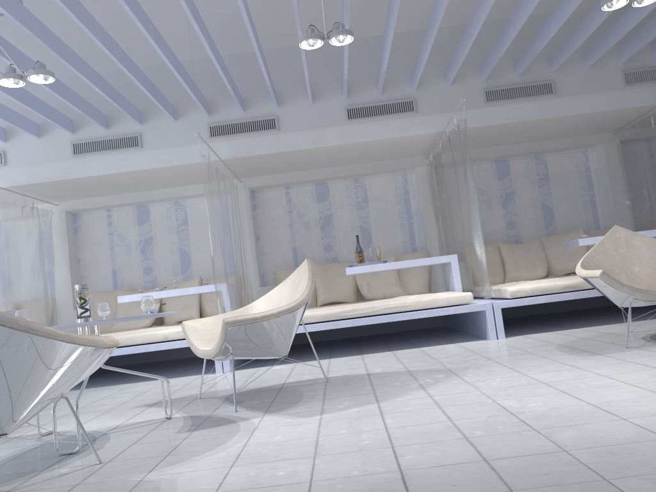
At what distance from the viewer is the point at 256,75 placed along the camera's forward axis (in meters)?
5.80

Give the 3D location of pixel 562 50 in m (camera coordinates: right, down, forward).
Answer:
(2.23, -1.86, 5.40)

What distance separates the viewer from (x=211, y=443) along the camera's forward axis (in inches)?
88.0

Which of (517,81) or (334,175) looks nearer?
(517,81)

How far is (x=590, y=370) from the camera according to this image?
277cm

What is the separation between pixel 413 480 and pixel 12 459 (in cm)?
181

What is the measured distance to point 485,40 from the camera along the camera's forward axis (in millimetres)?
5770

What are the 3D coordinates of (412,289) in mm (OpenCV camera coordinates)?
(958, 495, 6410)

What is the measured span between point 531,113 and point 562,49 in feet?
2.14

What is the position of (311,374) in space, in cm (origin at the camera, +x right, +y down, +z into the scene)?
(-12, 87, 386)

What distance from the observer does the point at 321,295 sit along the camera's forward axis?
6.34 meters

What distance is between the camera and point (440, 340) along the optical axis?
5.01 meters

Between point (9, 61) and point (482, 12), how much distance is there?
3484mm

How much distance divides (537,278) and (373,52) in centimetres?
300

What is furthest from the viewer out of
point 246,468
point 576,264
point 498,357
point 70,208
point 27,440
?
point 70,208

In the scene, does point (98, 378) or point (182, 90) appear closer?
point (98, 378)

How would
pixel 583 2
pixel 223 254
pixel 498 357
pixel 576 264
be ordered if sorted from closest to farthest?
pixel 498 357
pixel 223 254
pixel 583 2
pixel 576 264

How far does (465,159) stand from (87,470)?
11.9 feet

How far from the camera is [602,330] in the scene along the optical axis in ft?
14.1

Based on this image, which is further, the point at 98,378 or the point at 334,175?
the point at 334,175

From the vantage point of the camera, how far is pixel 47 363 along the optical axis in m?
1.77

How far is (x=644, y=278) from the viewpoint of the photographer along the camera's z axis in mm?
3741

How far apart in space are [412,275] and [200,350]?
3700 mm
